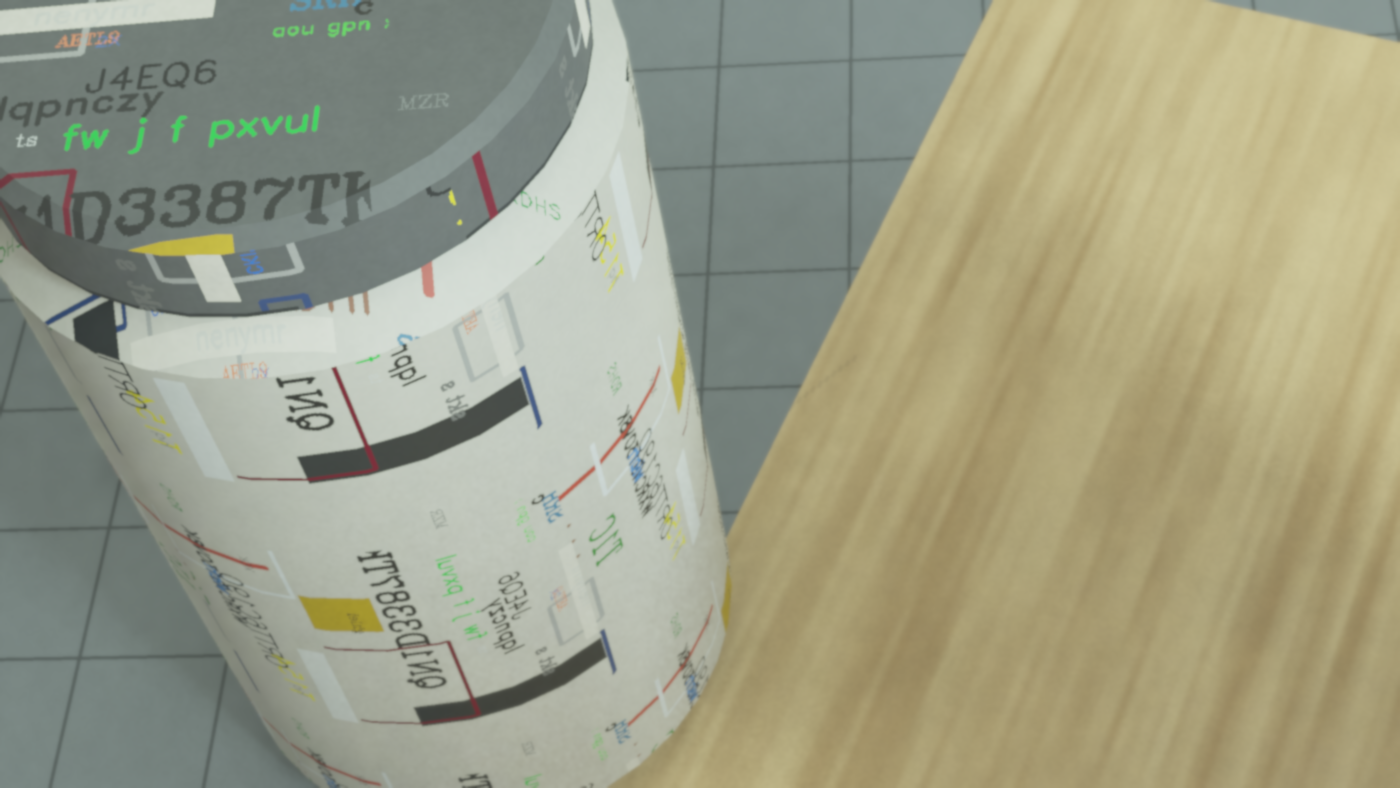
Q: what is distance of pixel column 468, row 465 to the camera
In cm, please. Roughly is fine. Leave out the unit.
A: 28
Q: Give the depth of pixel column 233, row 628 relative to the camera. In cm, please. Roughly is fine. Leave out the unit.
A: 32
Q: quick check: pixel column 222, row 595 or pixel column 240, row 331 closer to cam?
A: pixel column 240, row 331
Q: distance camera pixel column 312, row 625
In cm, please. Roughly is fine. Leave out the unit.
A: 30
Q: What's the depth to pixel column 469, row 348, in cm? Roughly is fine. Leave out the unit.
A: 26
Q: If I'm looking through this camera, how far away is pixel column 111, row 130, in cm? Roughly is fine. Leave out the unit.
A: 25
